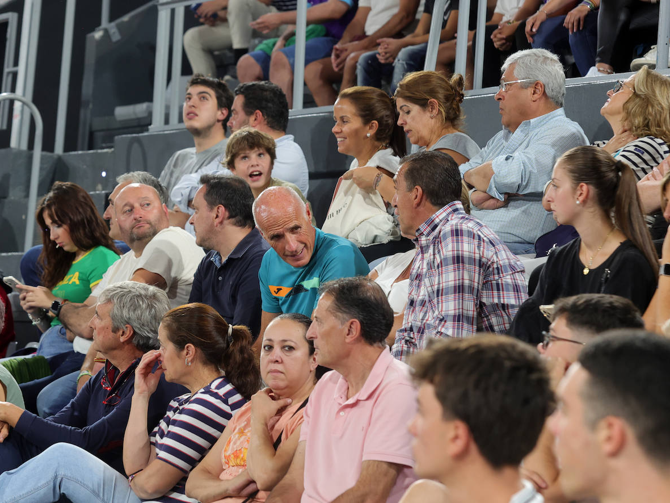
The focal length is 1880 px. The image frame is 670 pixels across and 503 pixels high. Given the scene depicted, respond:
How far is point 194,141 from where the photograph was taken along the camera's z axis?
415 inches

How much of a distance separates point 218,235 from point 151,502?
196 centimetres

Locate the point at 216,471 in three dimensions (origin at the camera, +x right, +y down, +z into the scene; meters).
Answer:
(-0.35, 0.65, 5.56)

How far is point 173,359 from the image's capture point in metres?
6.01

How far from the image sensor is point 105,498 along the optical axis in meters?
5.80

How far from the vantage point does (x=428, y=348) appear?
3.09m

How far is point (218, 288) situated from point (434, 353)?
4609 millimetres

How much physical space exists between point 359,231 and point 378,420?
329cm

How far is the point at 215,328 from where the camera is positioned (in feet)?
20.0

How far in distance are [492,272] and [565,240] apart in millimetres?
919

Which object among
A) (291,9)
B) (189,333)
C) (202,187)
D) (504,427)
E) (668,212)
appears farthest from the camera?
(291,9)

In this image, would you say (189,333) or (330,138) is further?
(330,138)

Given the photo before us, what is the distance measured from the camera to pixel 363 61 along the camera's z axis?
1060 centimetres

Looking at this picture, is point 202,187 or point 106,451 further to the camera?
point 202,187

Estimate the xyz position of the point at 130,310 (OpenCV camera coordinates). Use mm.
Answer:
(-747, 214, 6841)

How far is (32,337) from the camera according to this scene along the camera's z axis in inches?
432

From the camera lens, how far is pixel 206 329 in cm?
607

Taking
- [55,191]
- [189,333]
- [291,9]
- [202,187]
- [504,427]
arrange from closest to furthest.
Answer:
[504,427], [189,333], [202,187], [55,191], [291,9]

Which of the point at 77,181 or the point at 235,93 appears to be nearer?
the point at 235,93

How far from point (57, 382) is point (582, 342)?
4.49 meters

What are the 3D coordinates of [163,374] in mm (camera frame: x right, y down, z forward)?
(-594, 426, 6482)

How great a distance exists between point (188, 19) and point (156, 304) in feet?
25.3

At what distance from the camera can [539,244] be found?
21.9 feet
